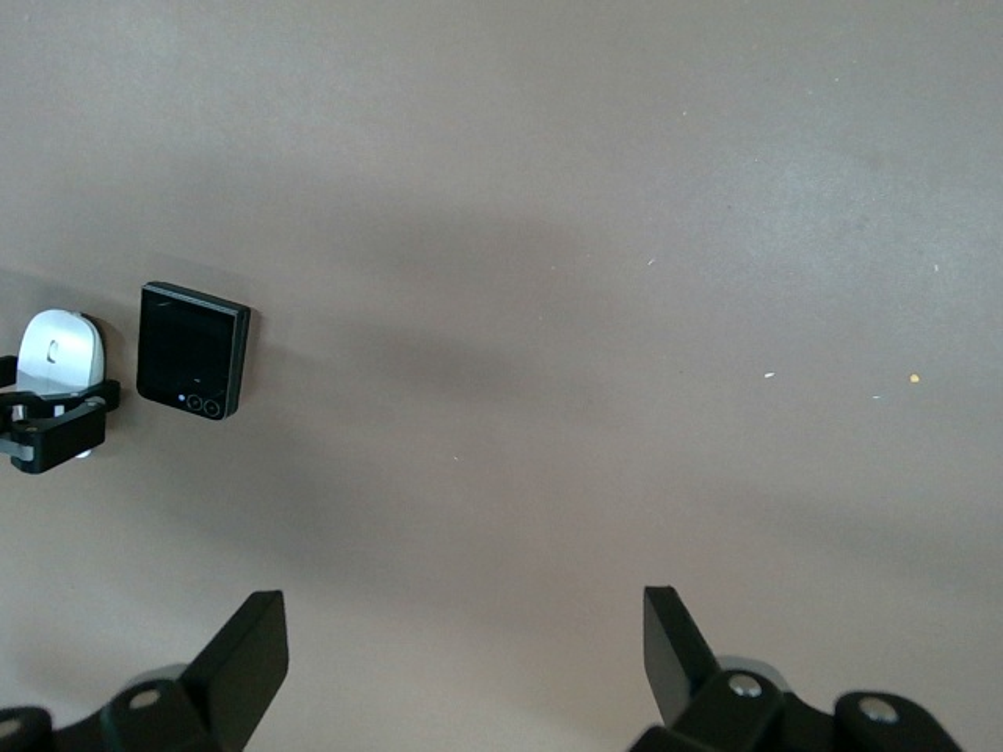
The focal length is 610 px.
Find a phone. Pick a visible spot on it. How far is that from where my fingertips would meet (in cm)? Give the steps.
Where the fingertips would meet: pixel (465, 599), depth ≈ 16.4 cm
Phone: pixel (191, 348), depth ≈ 41.1 cm
Ahead = object depth − fingertip depth = 41.1 − 16.4 = 24.7 cm
Right of the fingertips ≈ -20.3 cm
Down from the fingertips ≈ -8.0 cm
Total distance = √(ahead² + right² + down²) = √(24.7² + (-20.3)² + (-8.0)²) = 33.0 cm
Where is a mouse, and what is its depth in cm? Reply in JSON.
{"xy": [60, 353], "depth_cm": 42.6}
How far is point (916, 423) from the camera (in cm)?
35.8
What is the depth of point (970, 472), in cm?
35.9
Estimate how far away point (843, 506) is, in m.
0.377
